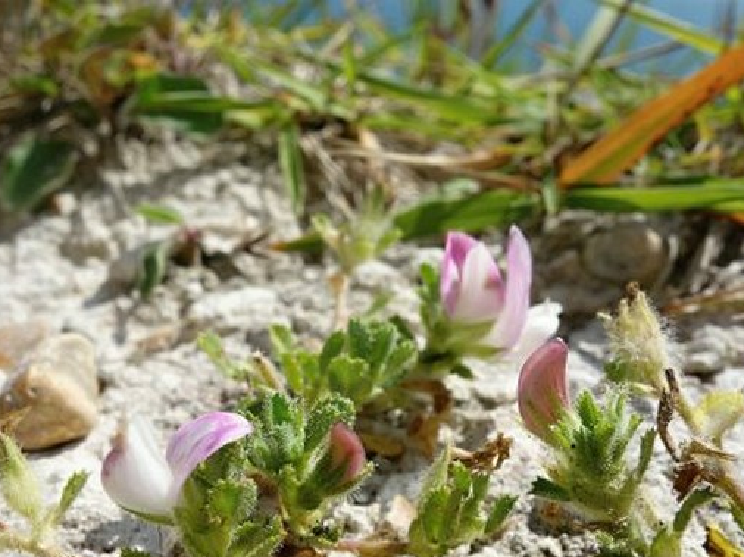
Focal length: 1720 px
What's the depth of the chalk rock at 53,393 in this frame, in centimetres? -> 22.0 cm
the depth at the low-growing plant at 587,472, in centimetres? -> 18.1 cm
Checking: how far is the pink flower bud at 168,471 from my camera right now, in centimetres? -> 18.3 cm
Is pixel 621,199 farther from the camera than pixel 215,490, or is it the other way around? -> pixel 621,199
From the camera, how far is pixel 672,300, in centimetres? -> 24.9 cm
